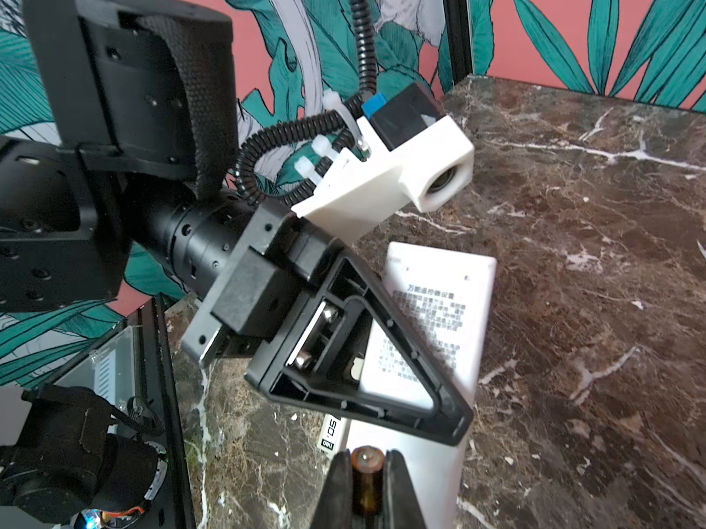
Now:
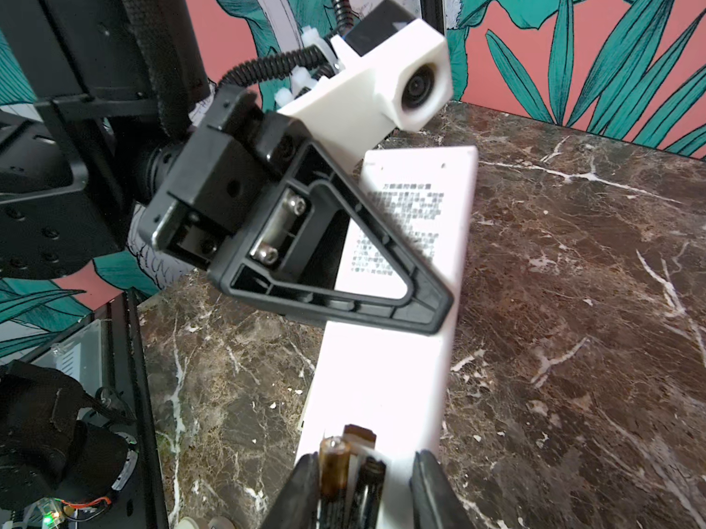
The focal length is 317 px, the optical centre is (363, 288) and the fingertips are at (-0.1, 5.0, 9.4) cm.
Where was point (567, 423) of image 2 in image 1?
[613, 448]
